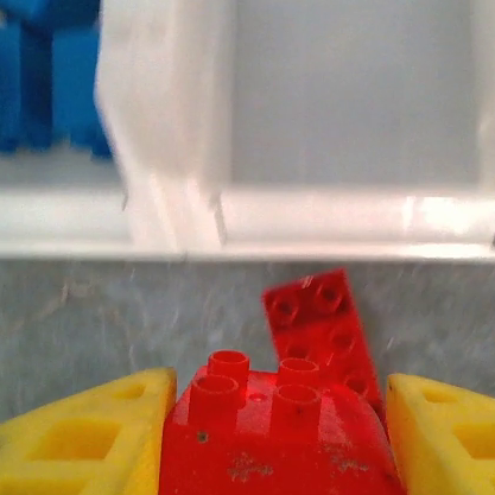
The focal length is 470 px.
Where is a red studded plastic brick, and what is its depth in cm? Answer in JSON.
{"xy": [286, 437], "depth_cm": 7.6}
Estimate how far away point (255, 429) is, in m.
0.08
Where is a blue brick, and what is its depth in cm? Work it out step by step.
Position in the image: (12, 56)
Opposite edges: (10, 24), (18, 146)
Span in the image = √((18 − 10)² + (146 − 24)²) = 122 px
Real span ≈ 4.7 cm
Depth = focal length × real span / span in the image = 470 × 4.7 / 122 = 18.1 cm
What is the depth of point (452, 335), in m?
0.18
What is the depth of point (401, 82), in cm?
19.2
